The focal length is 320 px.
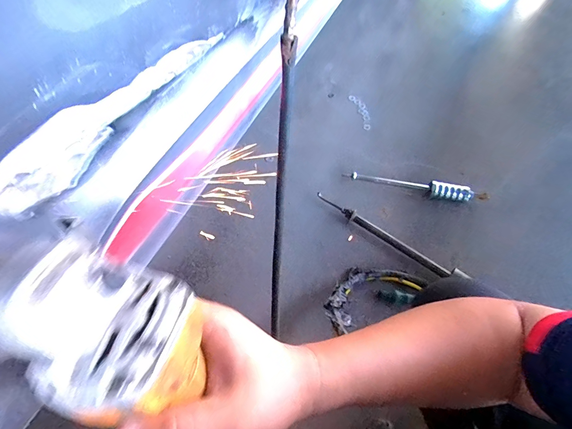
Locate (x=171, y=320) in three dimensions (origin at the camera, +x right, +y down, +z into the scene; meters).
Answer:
(-0.061, 0.056, 0.172)

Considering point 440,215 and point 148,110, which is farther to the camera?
point 440,215

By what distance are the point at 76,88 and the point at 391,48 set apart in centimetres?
136.3

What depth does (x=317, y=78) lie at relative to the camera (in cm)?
110.5

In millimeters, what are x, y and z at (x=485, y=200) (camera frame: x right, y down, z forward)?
(539, -38, 873)

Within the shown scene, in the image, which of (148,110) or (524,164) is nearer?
(148,110)

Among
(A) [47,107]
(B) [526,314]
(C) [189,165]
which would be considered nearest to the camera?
(A) [47,107]

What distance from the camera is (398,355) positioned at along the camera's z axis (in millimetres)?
264

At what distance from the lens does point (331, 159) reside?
37.80 inches

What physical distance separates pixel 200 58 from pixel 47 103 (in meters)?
0.14

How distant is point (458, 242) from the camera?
0.86 metres

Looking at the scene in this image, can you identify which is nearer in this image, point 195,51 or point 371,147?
point 195,51

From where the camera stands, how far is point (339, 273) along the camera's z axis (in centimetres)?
79.9

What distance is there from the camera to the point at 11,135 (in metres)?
0.18

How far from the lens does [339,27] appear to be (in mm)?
1500

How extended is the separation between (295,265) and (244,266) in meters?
0.13

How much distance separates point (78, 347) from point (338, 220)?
74.7 centimetres

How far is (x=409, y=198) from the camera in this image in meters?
0.91

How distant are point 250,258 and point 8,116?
65.6 cm

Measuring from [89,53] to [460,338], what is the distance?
34.8 centimetres

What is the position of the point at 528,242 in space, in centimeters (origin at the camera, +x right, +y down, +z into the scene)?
(67.2, 7.8, 89.3)

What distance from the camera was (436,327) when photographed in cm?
28.8

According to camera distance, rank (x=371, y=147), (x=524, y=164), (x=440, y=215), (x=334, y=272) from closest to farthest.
1. (x=334, y=272)
2. (x=440, y=215)
3. (x=371, y=147)
4. (x=524, y=164)
